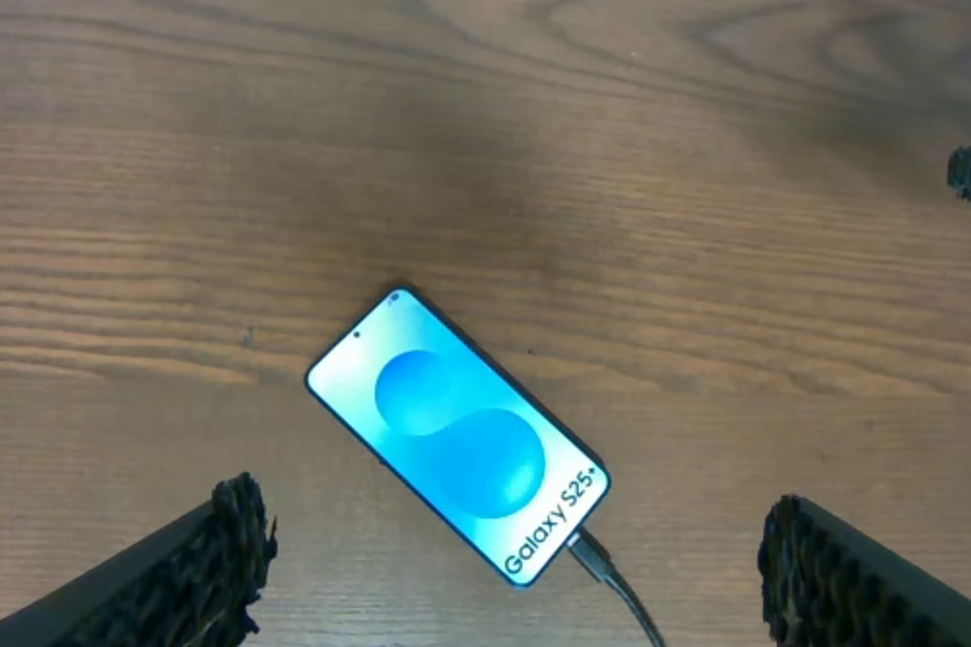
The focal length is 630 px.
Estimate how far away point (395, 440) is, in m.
0.322
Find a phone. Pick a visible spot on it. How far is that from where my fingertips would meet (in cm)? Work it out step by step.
Where the fingertips would meet: at (509, 533), depth ≈ 9.5 cm
Phone: at (422, 395), depth ≈ 32.8 cm
Forward = object depth - fingertip depth = 32.8 - 9.5 = 23.3 cm
Right of the fingertips ≈ -4.8 cm
Down from the fingertips ≈ 1.1 cm
Total distance = √(forward² + right² + down²) = √(23.3² + (-4.8)² + 1.1²) = 23.8 cm
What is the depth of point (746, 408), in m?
0.361
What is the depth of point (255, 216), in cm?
35.3
